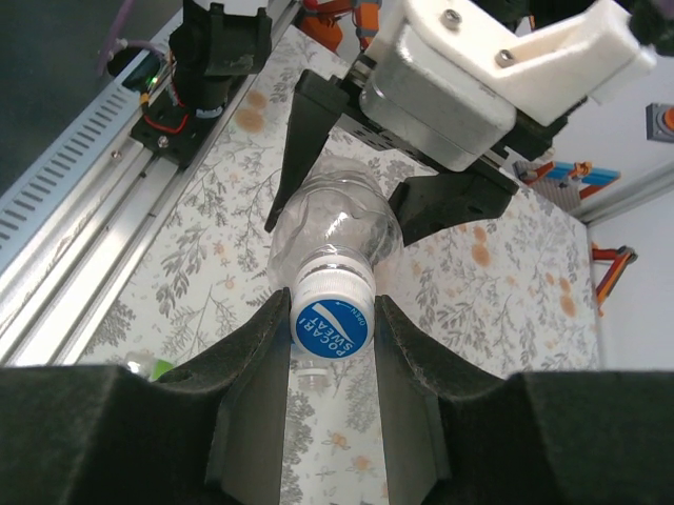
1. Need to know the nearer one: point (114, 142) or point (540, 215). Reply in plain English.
For point (114, 142) versus point (540, 215), closer to the camera is point (114, 142).
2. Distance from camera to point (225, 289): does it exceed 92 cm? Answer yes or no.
no
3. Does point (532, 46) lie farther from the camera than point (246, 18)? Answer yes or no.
no
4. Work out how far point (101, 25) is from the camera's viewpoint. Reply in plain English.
Point (101, 25) lies at roughly 49.8 cm from the camera.
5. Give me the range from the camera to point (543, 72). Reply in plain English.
The depth of point (543, 72) is 11.1 cm.
